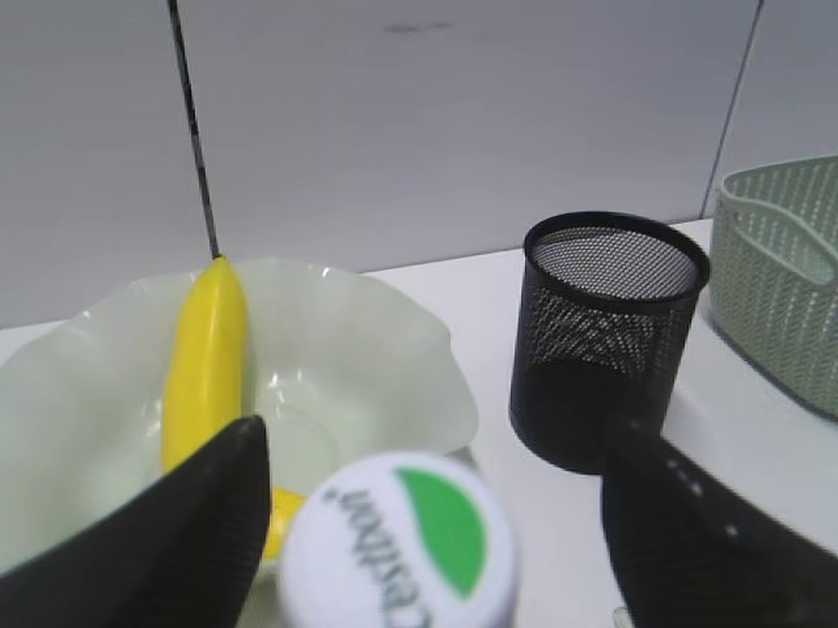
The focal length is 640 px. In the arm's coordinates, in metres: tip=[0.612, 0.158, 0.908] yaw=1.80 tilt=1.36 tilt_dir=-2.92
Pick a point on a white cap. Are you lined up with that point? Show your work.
White cap: at (400, 551)
Spot straight below the gripper: below the image
Gap right in the image ≈ -0.006 m
Gap up in the image ≈ -0.029 m, after correcting for the viewing angle (in raw pixels, the point is above the landing spot)
Image right, in the arm's axes = (cos(yaw), sin(yaw)) = (cos(1.80), sin(1.80)) = (-0.227, 0.974)
Image up, in the arm's axes = (-sin(yaw), cos(yaw)) = (-0.974, -0.227)
Move = gap right × image right + gap up × image up = -0.006 × (-0.227, 0.974) + (-0.029) × (-0.974, -0.227) = (0.030, 0.001) m
New position = tip + move = (0.612, 0.158) + (0.030, 0.001) = (0.642, 0.159) m
Length of the move = √(0.030² + 0.001²) = 0.030 m
Lined up (within 0.02 m)? 0.030 ≥ 0.02, so no
